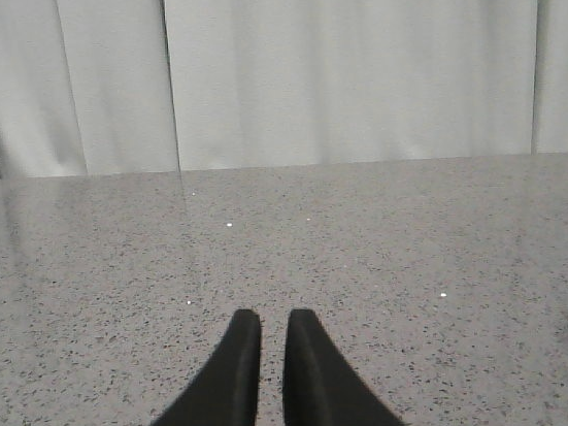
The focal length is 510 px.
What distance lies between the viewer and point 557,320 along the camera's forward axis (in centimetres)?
29.8

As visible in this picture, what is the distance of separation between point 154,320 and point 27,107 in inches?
16.80

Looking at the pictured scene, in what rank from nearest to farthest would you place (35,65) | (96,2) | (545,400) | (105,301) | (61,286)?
(545,400), (105,301), (61,286), (96,2), (35,65)

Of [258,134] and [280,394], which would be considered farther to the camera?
[258,134]

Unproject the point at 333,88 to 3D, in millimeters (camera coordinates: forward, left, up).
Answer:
(625, -61, 154)

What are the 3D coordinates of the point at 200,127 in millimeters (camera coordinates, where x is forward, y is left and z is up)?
(617, 102, 105)

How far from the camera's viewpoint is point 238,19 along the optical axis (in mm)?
567

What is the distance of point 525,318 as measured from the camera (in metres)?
0.301

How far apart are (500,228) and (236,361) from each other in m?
0.382

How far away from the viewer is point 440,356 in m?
0.273

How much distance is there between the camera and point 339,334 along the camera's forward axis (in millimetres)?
295

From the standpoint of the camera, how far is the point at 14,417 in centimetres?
24.7

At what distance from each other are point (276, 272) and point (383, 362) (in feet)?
0.394

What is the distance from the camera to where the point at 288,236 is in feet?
1.409

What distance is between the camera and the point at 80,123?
615 mm

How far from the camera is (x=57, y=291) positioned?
0.363 m

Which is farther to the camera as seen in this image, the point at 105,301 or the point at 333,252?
the point at 333,252

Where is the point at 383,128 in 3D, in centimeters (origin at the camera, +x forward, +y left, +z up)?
(63.3, -12.4, 10.5)

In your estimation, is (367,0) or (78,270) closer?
(78,270)

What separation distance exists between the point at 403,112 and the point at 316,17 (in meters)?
0.154

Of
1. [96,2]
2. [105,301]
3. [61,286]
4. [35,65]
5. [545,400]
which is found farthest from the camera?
[35,65]

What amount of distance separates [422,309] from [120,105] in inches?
17.59

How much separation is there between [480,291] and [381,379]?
0.112m
